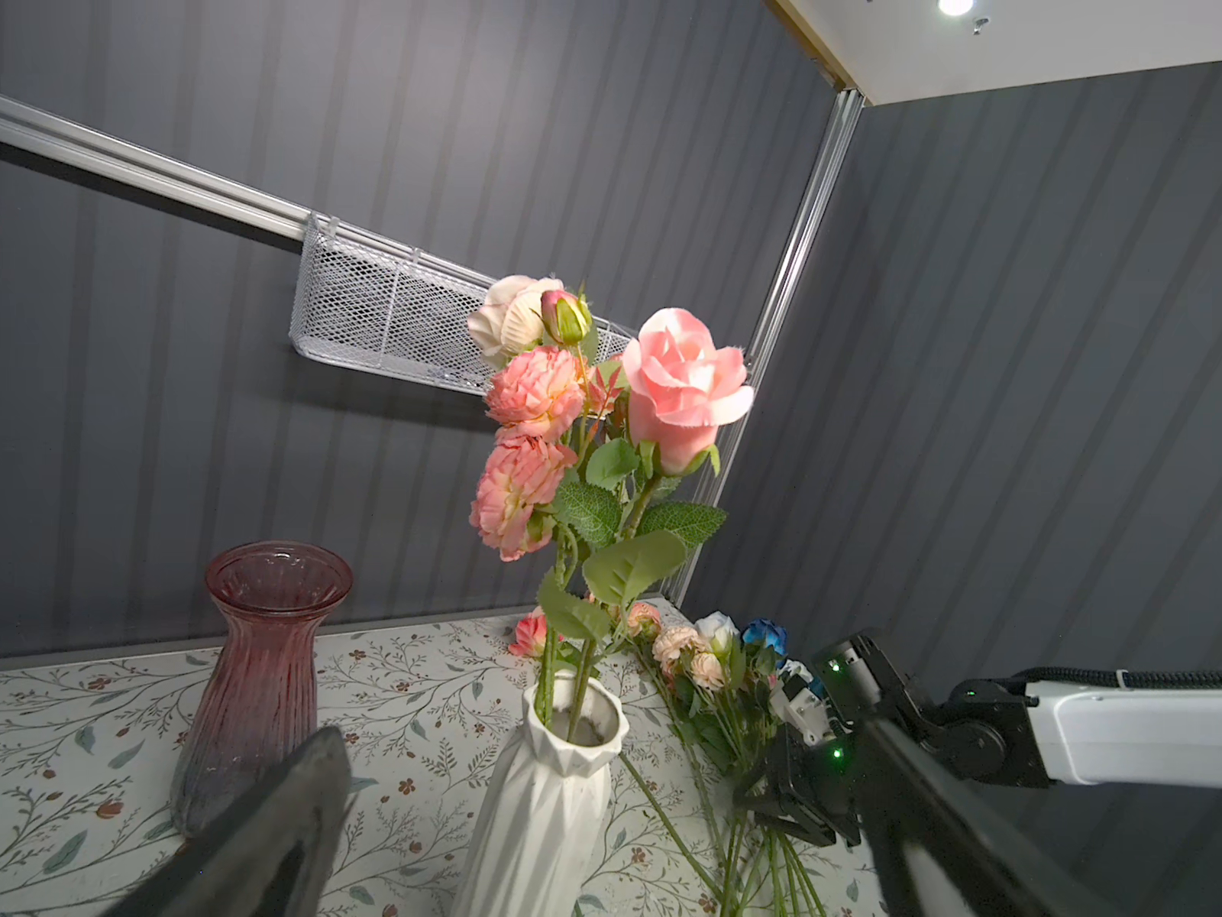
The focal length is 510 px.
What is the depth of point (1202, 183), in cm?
57.7
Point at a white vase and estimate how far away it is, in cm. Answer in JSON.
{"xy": [542, 813], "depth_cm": 30.9}
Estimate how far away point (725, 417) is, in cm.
19.8
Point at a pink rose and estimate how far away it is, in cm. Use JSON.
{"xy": [690, 393], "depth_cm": 19.8}
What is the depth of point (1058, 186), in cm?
67.6
